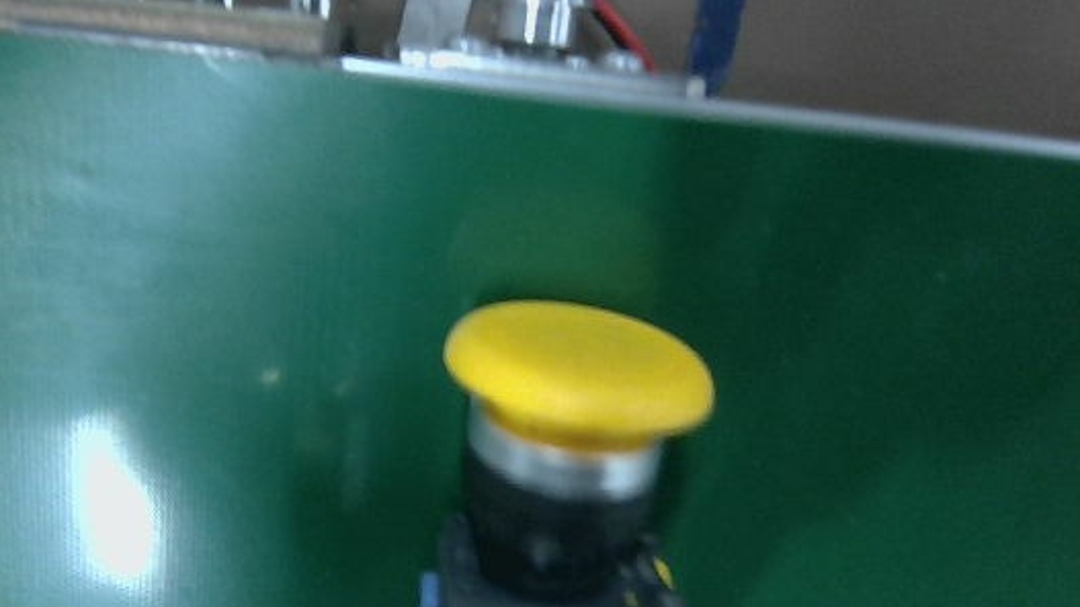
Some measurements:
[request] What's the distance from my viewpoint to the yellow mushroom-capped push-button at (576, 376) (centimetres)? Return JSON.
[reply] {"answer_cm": 13.6}
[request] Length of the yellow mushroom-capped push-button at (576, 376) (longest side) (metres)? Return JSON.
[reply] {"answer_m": 0.040}
